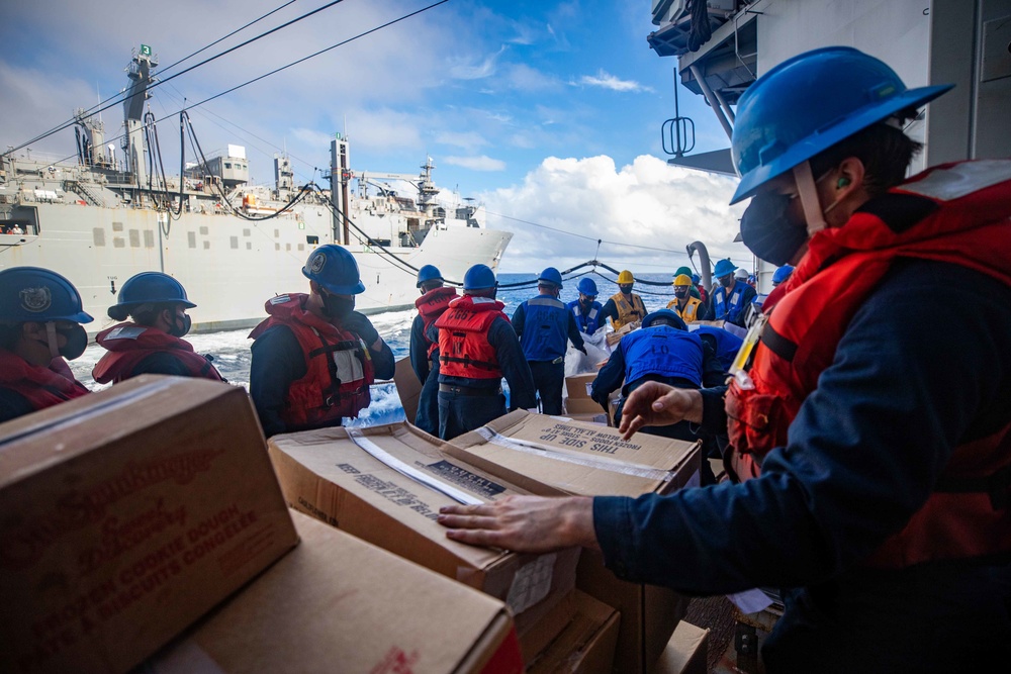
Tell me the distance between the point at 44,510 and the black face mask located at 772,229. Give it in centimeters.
It's about 96.1 centimeters.
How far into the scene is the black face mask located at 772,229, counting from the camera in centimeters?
Around 88.4 centimeters.
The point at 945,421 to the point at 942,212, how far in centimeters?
About 25.5 centimeters apart.
